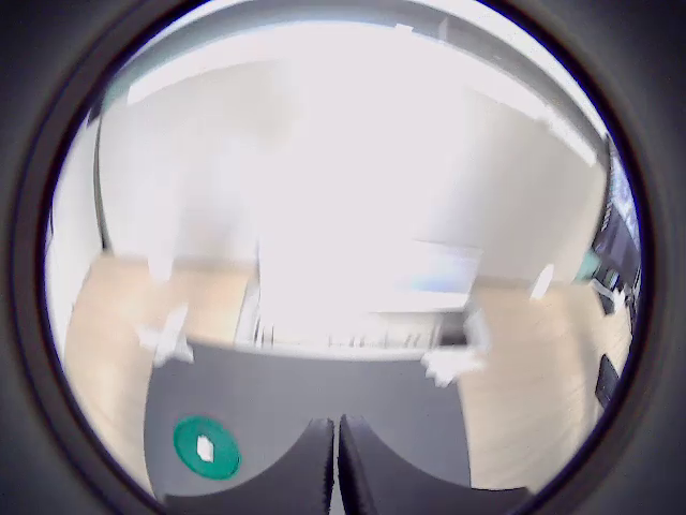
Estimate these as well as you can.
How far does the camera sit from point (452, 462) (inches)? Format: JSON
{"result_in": 9}

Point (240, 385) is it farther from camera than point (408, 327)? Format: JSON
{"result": false}

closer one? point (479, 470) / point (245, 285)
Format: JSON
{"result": "point (479, 470)"}

